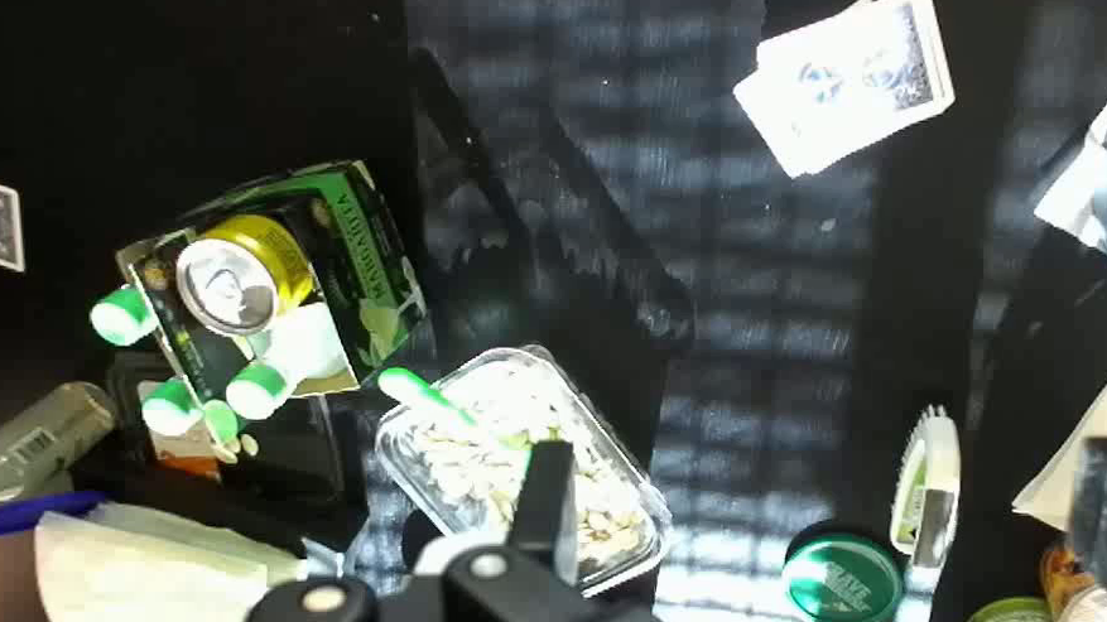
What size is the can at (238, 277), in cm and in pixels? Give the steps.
Physical size ≈ 6.6 cm
Opposite edges: (192, 312), (293, 237)
Size in pixels = √((293 - 192)² + (312 - 237)²) = 126 px
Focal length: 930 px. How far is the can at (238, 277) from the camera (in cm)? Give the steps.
Depth = focal length · physical size / size in pixels = 930 · 6.6 / 126 = 48.7 cm
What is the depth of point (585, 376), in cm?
64.9
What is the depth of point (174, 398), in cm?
65.4
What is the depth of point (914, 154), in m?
0.54
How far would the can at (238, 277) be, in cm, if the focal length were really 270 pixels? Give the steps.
Depth = focal length · physical size / size in pixels = 270 · 6.6 / 126 = 14.1 cm
